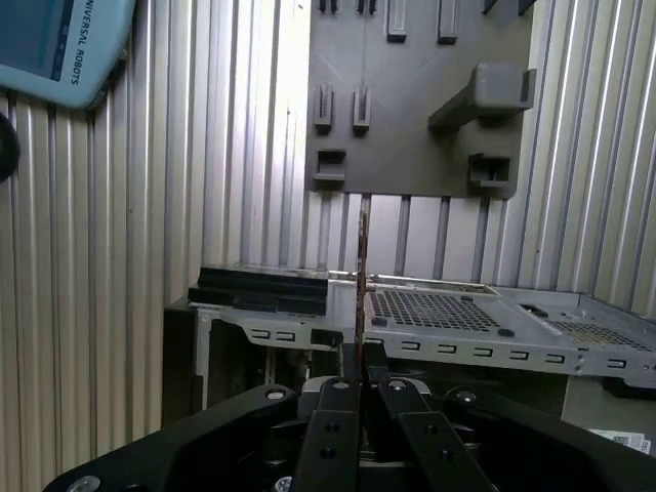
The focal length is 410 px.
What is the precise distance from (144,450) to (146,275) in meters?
0.36

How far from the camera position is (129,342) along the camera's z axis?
427 mm

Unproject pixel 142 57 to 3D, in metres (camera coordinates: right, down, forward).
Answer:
(-0.180, -0.186, 0.388)

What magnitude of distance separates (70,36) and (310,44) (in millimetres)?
212

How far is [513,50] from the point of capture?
37.6 centimetres

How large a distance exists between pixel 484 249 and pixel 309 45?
261 millimetres

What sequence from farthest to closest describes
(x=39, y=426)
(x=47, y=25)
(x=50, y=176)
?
(x=39, y=426) → (x=50, y=176) → (x=47, y=25)

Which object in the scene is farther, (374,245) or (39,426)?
(39,426)

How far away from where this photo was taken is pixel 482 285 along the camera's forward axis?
40.3cm

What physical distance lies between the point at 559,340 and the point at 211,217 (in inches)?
12.51

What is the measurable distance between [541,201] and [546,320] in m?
0.12

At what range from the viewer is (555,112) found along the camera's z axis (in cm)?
38.8

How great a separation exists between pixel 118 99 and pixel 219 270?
0.24 m

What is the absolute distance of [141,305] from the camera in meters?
0.42

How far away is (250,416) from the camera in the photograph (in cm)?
10.4

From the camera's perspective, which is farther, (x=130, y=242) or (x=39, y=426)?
(x=39, y=426)

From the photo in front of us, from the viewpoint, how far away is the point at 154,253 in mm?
413

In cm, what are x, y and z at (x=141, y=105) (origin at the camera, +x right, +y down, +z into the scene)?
(-18.3, -14.2, 39.4)

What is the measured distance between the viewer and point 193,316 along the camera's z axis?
0.808 ft

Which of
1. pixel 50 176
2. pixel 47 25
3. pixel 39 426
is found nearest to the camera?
pixel 47 25

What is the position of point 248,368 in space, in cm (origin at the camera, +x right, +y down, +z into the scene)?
(-8.1, 12.0, 41.0)

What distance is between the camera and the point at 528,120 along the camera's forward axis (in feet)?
1.28
